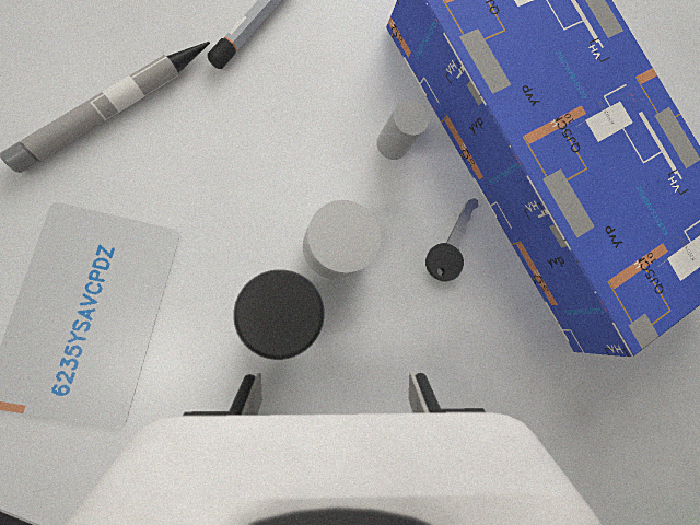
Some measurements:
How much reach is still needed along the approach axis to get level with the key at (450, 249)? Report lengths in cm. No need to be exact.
Roughly 6 centimetres

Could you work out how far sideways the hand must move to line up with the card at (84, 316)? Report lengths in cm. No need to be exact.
Left by 11 centimetres

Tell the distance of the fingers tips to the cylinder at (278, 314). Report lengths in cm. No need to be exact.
Roughly 5 centimetres

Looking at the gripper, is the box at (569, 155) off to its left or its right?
Right

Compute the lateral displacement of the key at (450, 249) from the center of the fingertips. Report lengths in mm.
Right by 58 millimetres

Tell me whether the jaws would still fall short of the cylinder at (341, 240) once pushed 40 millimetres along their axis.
No

